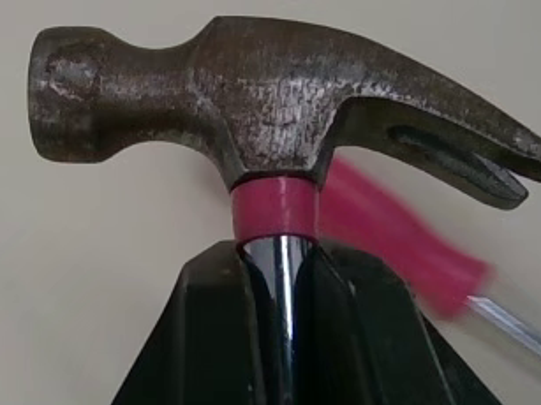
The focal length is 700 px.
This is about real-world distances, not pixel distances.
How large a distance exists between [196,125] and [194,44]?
0.012 m

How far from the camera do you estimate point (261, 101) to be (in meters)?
0.098

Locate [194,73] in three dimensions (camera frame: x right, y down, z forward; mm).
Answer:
(-11, -19, 100)

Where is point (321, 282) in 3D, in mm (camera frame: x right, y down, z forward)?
(6, 10, 88)

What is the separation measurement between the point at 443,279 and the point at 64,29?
0.123m

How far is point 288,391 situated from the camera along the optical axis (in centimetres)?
8.3

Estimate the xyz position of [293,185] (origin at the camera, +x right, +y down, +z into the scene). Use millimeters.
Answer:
(3, -2, 96)

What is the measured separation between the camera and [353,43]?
101 millimetres

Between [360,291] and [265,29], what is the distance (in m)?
0.045

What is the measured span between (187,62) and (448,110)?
0.125 ft

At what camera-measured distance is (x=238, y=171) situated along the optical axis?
97 millimetres

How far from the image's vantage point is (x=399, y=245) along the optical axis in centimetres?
19.0

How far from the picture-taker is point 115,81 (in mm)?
101

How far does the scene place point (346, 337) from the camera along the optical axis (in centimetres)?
7.2

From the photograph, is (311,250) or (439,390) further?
(311,250)

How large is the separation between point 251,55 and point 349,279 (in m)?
0.038

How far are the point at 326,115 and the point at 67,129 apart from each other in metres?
0.039

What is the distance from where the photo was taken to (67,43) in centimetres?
10.2

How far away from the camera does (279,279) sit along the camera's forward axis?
0.092 metres
